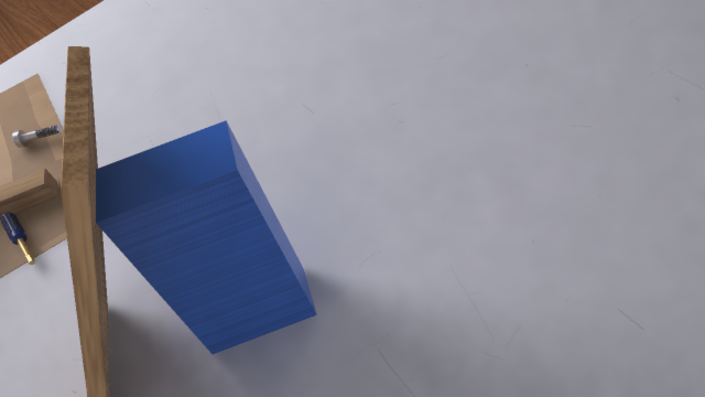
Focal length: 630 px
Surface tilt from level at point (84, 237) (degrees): 90
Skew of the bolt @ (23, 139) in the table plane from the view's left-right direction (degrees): 7
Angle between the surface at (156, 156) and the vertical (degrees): 90
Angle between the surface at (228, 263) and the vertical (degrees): 0
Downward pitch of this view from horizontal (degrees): 48
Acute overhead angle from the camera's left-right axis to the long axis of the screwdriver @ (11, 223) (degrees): 51
